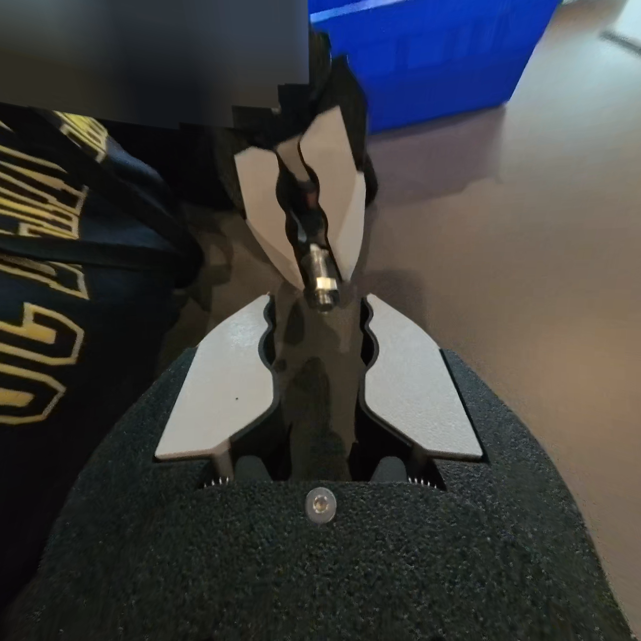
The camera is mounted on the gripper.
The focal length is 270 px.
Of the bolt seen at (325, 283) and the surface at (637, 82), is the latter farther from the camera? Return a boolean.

true

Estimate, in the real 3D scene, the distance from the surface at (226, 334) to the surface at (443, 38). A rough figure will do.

Close to 333 millimetres.

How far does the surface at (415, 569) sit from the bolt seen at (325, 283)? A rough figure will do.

Approximately 108 millimetres.

